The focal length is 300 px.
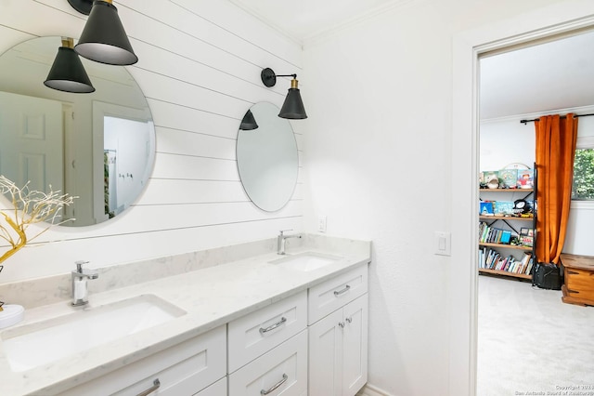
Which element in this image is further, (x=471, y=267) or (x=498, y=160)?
(x=498, y=160)

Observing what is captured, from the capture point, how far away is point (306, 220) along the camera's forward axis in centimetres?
233

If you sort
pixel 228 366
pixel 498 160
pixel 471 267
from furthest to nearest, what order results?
1. pixel 498 160
2. pixel 471 267
3. pixel 228 366

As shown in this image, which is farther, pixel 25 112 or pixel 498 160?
pixel 498 160

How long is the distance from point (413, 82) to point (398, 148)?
0.39m

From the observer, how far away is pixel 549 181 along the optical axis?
4312 mm

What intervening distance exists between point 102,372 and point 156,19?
1.48 meters

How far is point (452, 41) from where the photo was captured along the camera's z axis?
1.65 m

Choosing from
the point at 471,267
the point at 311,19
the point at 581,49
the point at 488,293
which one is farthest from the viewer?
the point at 488,293

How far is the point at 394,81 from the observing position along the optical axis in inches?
73.7

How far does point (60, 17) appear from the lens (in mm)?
1196

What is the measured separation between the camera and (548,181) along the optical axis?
433 centimetres

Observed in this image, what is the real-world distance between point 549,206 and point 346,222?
3933mm

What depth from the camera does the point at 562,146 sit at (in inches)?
168

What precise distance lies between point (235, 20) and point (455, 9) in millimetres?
1244

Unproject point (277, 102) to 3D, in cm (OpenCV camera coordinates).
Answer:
(-14, -67, 215)

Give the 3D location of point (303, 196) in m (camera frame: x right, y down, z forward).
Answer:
(0.05, -0.01, 2.34)

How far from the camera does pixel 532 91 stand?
3.52 meters

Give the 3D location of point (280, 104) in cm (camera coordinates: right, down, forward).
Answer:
(-12, -67, 218)

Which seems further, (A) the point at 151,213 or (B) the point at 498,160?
(B) the point at 498,160

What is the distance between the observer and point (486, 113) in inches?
181

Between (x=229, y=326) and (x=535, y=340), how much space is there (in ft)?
10.1

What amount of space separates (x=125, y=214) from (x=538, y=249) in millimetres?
5306
